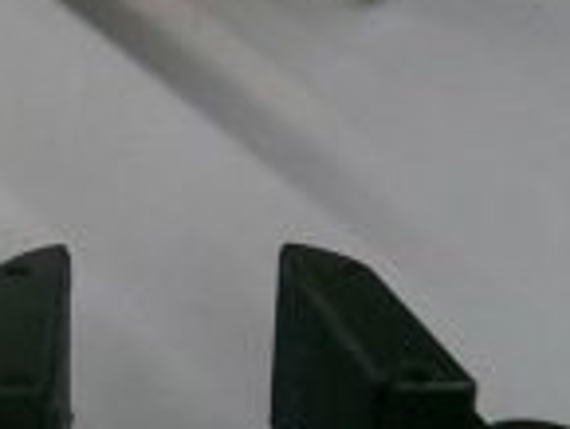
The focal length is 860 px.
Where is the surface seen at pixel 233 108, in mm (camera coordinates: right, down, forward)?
(-11, -22, 181)

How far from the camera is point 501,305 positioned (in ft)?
0.55

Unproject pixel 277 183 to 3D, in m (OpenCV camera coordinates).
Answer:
(-0.002, -0.006, 0.173)

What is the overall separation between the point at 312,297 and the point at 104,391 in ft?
0.22

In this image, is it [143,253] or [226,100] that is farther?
[226,100]

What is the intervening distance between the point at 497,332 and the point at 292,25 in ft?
0.26

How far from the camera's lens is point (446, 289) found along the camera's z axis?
168 mm

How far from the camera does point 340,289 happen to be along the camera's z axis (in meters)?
0.09

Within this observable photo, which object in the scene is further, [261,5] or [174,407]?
[261,5]

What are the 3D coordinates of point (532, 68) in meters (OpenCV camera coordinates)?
(0.052, -0.031, 0.201)

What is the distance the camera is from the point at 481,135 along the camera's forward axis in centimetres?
18.9

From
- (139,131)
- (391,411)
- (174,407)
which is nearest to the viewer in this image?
(391,411)

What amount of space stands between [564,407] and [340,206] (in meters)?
0.05

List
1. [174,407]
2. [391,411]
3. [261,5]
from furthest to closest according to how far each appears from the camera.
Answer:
1. [261,5]
2. [174,407]
3. [391,411]

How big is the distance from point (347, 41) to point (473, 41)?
28 mm

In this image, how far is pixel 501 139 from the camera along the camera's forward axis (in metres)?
0.19

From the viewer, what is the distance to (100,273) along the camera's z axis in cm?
15.5

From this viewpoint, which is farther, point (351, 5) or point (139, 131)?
point (351, 5)

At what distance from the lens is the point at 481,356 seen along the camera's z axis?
6.40 inches

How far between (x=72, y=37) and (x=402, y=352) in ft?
0.42

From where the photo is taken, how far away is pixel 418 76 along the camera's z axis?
0.638 feet

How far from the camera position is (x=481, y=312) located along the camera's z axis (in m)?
0.17

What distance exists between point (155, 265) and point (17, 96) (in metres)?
0.05
